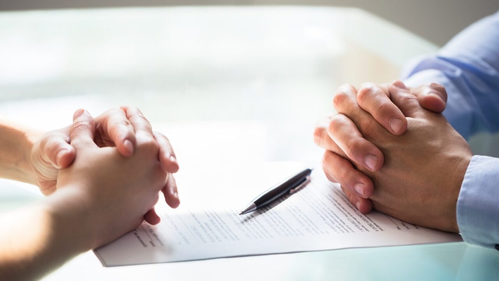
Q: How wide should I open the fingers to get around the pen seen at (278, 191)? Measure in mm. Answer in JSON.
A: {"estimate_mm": 11}
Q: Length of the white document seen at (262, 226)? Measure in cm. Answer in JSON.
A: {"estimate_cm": 28.9}
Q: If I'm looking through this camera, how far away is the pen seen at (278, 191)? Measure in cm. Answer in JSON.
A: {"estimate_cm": 60.2}
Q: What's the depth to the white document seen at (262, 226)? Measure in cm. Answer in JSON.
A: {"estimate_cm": 55.3}
